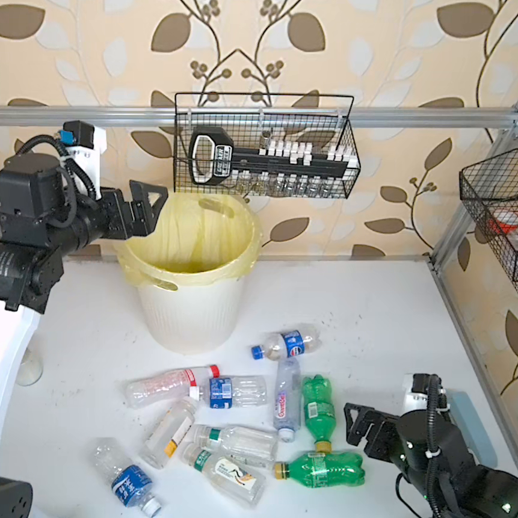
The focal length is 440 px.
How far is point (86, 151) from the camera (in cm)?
54.8
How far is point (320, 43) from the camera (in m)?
0.833
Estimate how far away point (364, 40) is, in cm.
83.3
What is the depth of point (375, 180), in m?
1.058
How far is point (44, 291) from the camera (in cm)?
45.7
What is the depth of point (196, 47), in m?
0.842
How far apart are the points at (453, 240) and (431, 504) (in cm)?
85.9
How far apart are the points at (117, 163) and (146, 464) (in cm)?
66.6
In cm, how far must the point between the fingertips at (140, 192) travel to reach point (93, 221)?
12.6
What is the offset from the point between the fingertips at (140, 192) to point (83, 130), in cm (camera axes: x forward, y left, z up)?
-11.7, 5.2, 4.6
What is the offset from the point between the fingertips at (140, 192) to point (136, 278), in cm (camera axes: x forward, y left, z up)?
20.2, 3.5, -11.3
